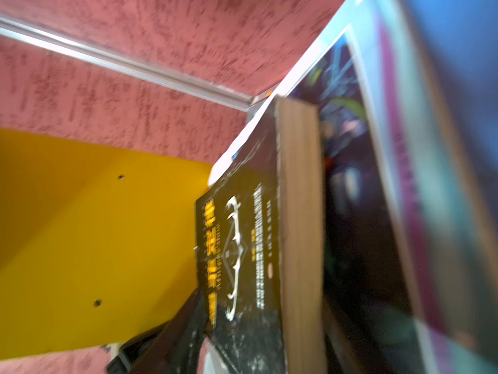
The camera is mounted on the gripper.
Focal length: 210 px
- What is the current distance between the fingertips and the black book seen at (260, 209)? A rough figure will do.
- 4 centimetres
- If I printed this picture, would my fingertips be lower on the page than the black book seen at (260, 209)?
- yes
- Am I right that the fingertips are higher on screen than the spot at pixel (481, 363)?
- yes
